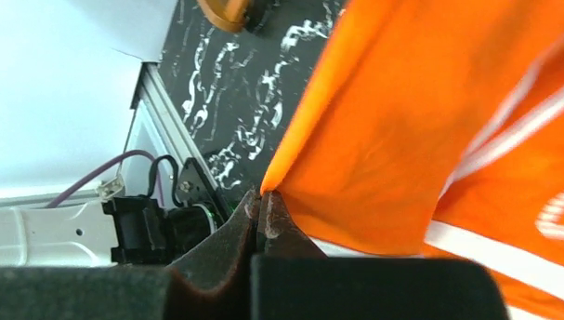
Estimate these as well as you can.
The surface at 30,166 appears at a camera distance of 68 cm.
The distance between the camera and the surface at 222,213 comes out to 50 cm.
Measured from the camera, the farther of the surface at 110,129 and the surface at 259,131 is the surface at 110,129.
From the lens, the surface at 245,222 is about 11 cm away.
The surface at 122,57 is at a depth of 62 cm.
